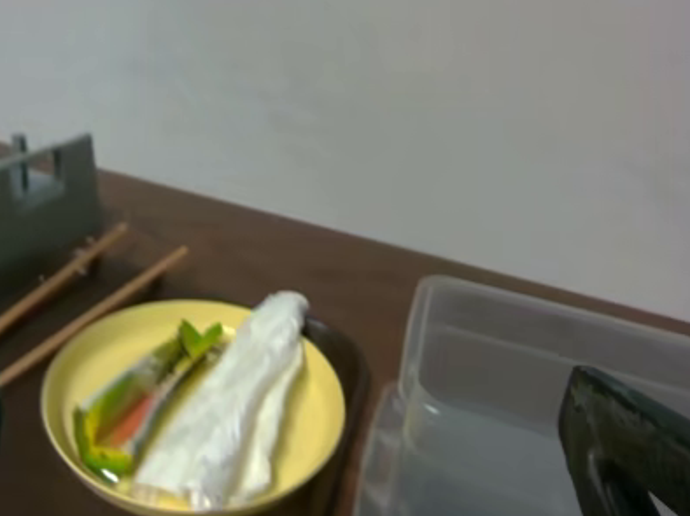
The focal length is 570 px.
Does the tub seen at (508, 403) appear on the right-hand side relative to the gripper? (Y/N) Y
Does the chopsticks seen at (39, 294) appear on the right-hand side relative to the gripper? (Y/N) N
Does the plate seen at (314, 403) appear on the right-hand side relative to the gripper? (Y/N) Y
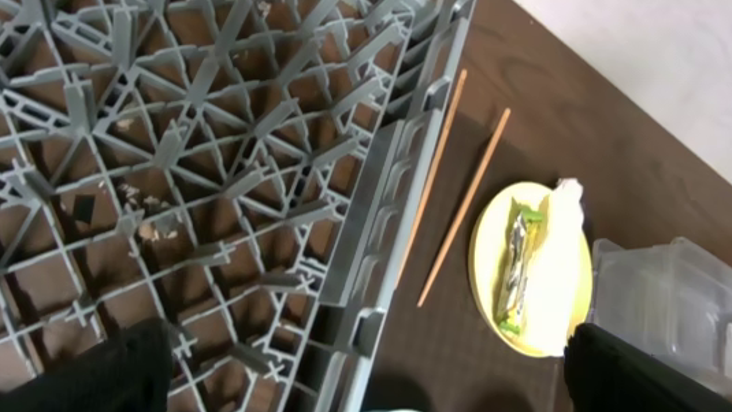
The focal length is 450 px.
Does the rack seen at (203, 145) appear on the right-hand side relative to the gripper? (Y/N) N
